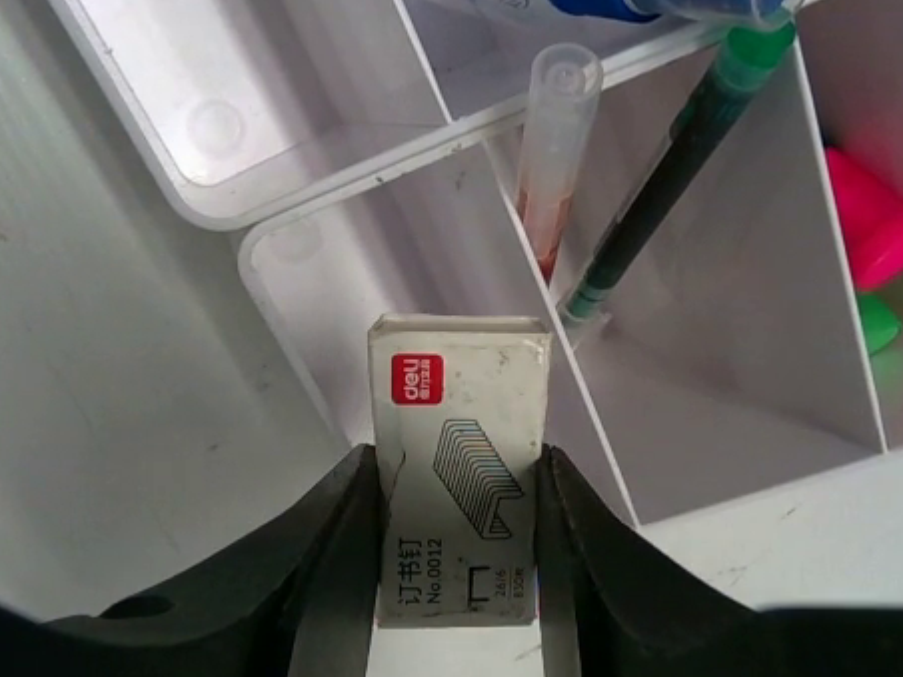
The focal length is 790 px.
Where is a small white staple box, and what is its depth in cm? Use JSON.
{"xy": [460, 464], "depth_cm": 13.3}
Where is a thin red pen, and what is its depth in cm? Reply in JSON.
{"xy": [554, 144], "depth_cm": 13.0}
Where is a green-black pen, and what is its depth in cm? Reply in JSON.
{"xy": [672, 174], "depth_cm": 15.4}
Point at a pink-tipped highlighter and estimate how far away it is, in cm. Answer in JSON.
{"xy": [878, 214], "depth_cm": 17.9}
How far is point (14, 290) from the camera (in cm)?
19.7
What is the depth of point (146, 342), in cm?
21.2
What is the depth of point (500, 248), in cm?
15.8
